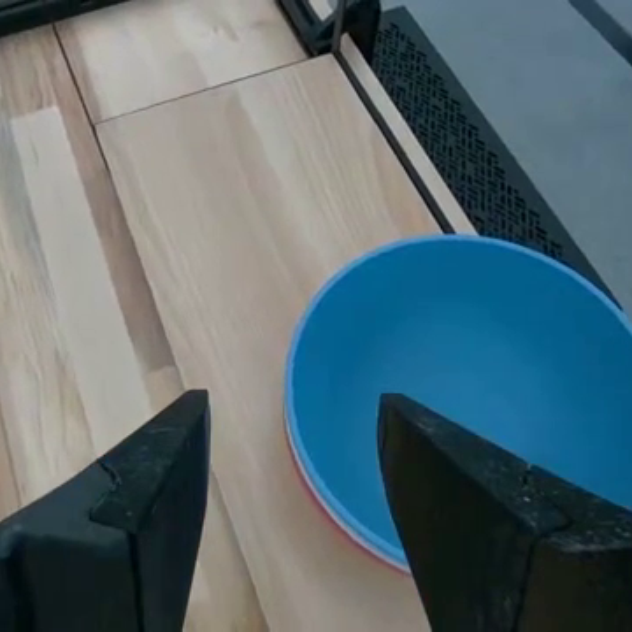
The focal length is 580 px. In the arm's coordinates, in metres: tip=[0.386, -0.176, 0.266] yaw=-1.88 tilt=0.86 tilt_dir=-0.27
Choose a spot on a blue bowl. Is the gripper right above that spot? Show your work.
Blue bowl: at (481, 395)
Where the gripper would land: (268, 557)
Gap right in the picture ≈ 0.101 m
Gap up in the picture ≈ 0.064 m
Picture right, in the arm's axes = (cos(yaw), sin(yaw)) = (cos(-1.88), sin(-1.88)) = (-0.304, -0.953)
Picture up, in the arm's axes = (-sin(yaw), cos(yaw)) = (0.953, -0.304)
Move = gap right * picture right + gap up * picture up = 0.101 * (-0.304, -0.953) + 0.064 * (0.953, -0.304) = (0.030, -0.116) m
Target = tip + move = (0.386, -0.176) + (0.030, -0.116) = (0.416, -0.292) m
Distance to move = sqrt(0.030^2 + (-0.116)^2) = 0.120 m
Lined up (within 0.02 m)? 0.120 >= 0.02, so no
